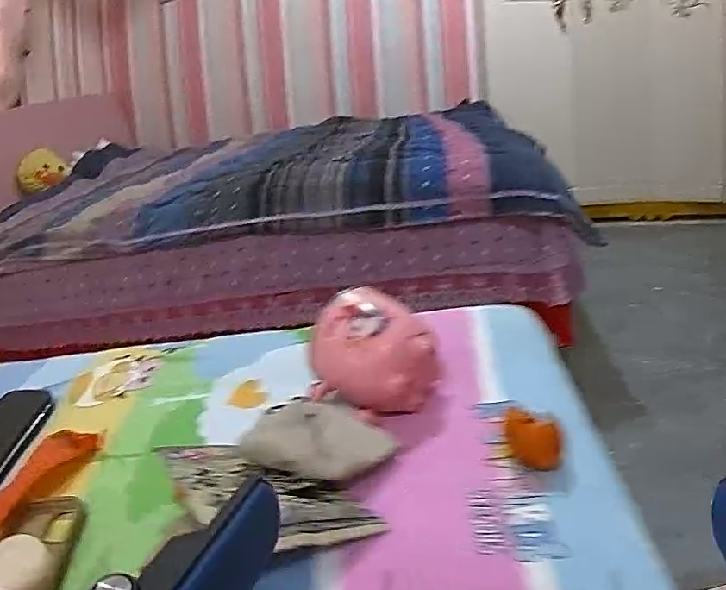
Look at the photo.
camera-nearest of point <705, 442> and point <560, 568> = Point <560, 568>
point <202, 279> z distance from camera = 119.0 centimetres
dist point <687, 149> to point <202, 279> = 223.8 centimetres
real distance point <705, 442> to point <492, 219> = 64.7 centimetres
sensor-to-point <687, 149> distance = 215.1 centimetres
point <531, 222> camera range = 102.4 centimetres
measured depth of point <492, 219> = 104.0 centimetres
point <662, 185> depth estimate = 224.5 centimetres
